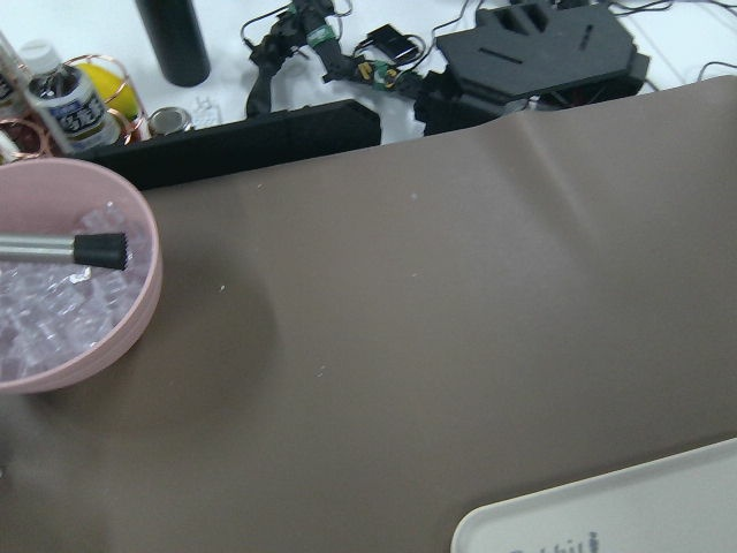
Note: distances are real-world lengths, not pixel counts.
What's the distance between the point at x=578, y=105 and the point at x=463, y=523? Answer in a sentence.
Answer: The distance from the point at x=578, y=105 to the point at x=463, y=523 is 20.9 inches.
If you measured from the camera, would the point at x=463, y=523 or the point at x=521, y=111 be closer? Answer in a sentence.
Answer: The point at x=463, y=523 and the point at x=521, y=111 differ in depth, and the closer of them is the point at x=463, y=523.
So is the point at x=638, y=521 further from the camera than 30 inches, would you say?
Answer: No
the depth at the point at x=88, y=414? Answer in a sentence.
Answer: The distance between the lens and the point at x=88, y=414 is 17.3 inches.
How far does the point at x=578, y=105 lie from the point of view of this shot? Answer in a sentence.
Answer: The point at x=578, y=105 is at a depth of 26.9 inches.
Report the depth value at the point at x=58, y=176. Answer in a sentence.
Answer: Relative to the camera, the point at x=58, y=176 sits at a depth of 17.7 inches.
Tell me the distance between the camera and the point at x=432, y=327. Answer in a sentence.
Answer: The camera is separated from the point at x=432, y=327 by 19.2 inches.
